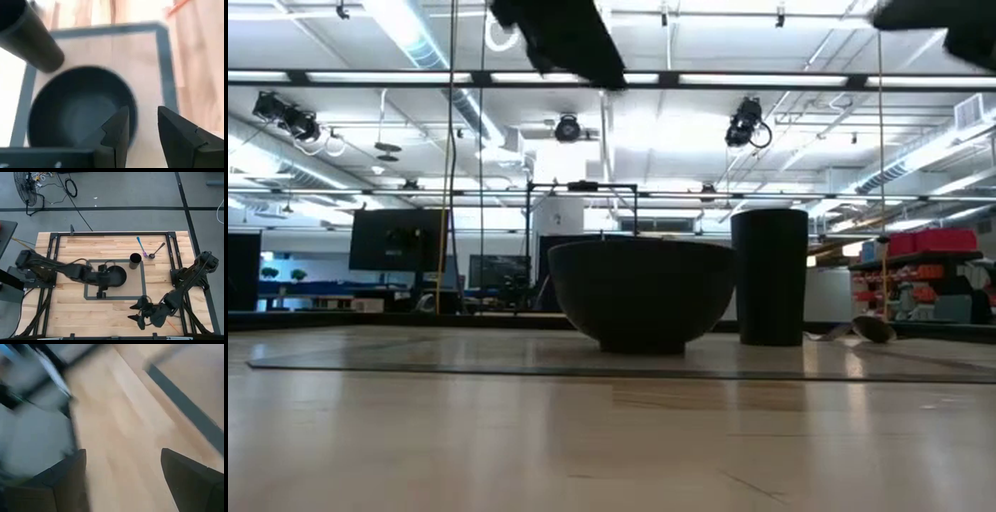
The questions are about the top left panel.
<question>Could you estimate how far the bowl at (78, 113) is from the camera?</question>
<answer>28.8 centimeters</answer>
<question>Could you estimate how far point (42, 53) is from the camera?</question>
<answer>29.5 centimeters</answer>
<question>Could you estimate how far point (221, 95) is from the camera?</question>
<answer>27.9 centimeters</answer>
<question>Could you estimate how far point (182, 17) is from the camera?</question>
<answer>35.6 centimeters</answer>
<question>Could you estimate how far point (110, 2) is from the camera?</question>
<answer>40.3 centimeters</answer>
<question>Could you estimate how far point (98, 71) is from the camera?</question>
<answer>25.6 centimeters</answer>
